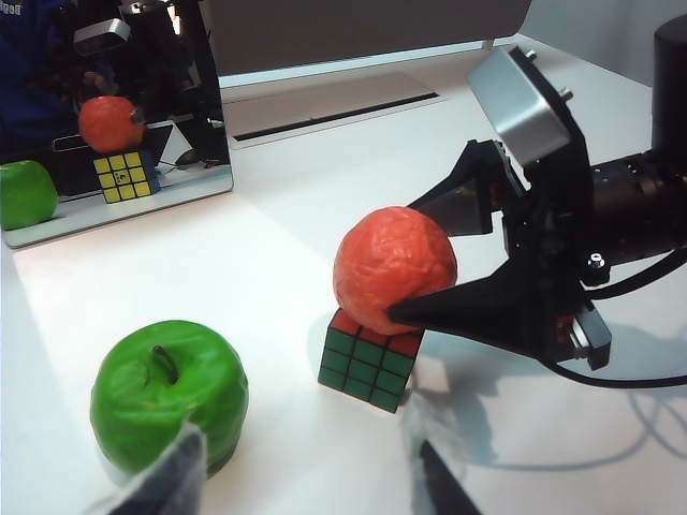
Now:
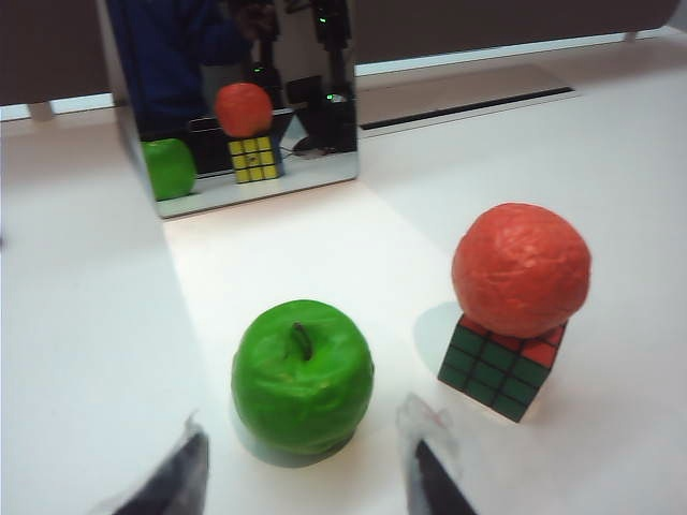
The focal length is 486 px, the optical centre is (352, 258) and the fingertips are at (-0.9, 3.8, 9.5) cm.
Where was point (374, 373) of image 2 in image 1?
[248, 386]
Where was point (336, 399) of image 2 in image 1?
[205, 419]
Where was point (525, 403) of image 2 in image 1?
[398, 394]
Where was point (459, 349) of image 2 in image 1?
[333, 350]
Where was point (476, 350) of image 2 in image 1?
[348, 349]
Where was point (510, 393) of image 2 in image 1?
[384, 386]
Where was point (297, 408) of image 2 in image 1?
[162, 434]
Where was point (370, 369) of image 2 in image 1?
[243, 383]
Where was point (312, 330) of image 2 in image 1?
[178, 351]
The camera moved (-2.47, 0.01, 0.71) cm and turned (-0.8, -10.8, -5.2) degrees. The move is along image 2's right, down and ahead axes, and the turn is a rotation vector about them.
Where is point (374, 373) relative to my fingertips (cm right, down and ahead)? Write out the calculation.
In image 1: (248, 386)
Lens distortion: small
Without the rotation = (248, 386) rotated by (0.8, 10.8, 5.2) degrees = (331, 370)
Parallax in x = 331 - 374 = -43 px
Pixels from centre = 331 - 352 = -21 px
Depth = (focal length · move right - pixels from centre · move ahead) / parallax = (486 · (-2.47) - (-21) · 0.71) / (-43) = (-1200.42 - (-14.91)) / (-43) = -1185.51 / (-43) = 27.6 cm
Right of the camera = (x - centre x) · depth / focal length = (374 - 352) · 27.6 / 486 = 1.2 cm
Down from the camera = (y - centre y) · depth / focal length = (373 - 258) · 27.6 / 486 = 6.5 cm
From the fingertips = (right, down, depth) - fingertips = (1.2, 6.5, 27.6) - (-0.9, 3.8, 9.5) = (2.1, 2.7, 18.1) cm
Between the fingers? no
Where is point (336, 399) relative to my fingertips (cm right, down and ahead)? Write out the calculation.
In image 1: (205, 419)
Lens distortion: small
Without the rotation = (205, 419) rotated by (0.8, 10.8, 5.2) degrees = (288, 396)
Parallax in x = 288 - 336 = -48 px
Pixels from centre = 288 - 352 = -64 px
Depth = (focal length · move right - pixels from centre · move ahead) / parallax = (486 · (-2.47) - (-64) · 0.71) / (-48) = (-1200.42 - (-45.44)) / (-48) = -1154.98 / (-48) = 24.1 cm
Right of the camera = (x - centre x) · depth / focal length = (336 - 352) · 24.1 / 486 = -0.8 cm
Down from the camera = (y - centre y) · depth / focal length = (399 - 258) · 24.1 / 486 = 7.0 cm
From the fingertips = (right, down, depth) - fingertips = (-0.8, 7.0, 24.1) - (-0.9, 3.8, 9.5) = (0.1, 3.2, 14.6) cm
Between the fingers? no
